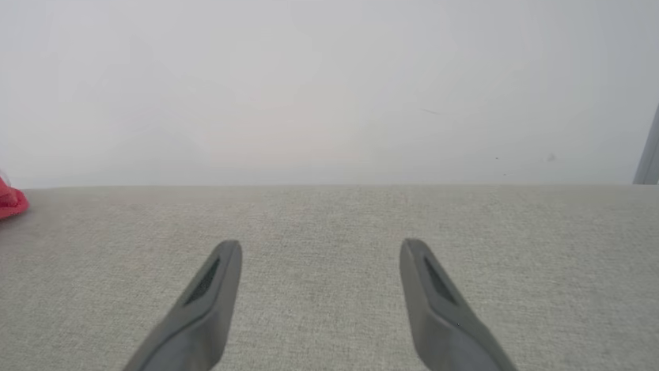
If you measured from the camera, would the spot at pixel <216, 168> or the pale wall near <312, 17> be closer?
the pale wall near <312, 17>
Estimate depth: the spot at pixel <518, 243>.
approximately 27.4 cm
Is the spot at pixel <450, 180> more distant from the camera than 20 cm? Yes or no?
yes
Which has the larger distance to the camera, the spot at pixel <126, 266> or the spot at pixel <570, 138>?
the spot at pixel <570, 138>
